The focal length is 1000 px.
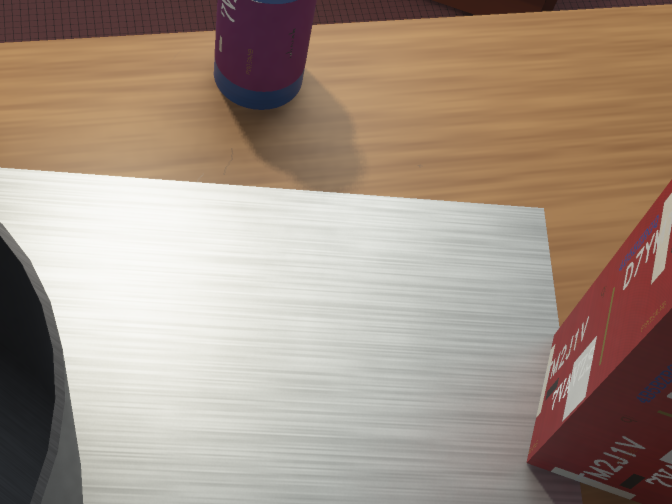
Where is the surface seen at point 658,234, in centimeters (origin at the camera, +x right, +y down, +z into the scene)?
(11.5, -0.6, 36.0)

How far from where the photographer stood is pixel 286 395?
17.53 inches

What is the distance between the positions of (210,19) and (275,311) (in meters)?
1.215

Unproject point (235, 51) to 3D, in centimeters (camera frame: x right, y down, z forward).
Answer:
(-5.0, -9.9, 49.2)

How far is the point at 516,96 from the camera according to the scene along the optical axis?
1.822 ft

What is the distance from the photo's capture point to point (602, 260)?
508 mm

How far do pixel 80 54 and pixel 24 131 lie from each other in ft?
0.188

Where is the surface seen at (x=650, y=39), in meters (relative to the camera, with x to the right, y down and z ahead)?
(0.185, -0.125, 0.592)

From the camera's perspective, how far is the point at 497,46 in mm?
572

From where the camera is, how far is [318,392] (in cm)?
44.8

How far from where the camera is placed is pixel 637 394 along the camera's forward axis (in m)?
0.366

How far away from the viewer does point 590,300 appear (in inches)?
16.89

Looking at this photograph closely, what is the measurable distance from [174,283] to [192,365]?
0.043m

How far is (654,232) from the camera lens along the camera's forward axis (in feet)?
1.200

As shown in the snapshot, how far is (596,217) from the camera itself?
52.1 centimetres
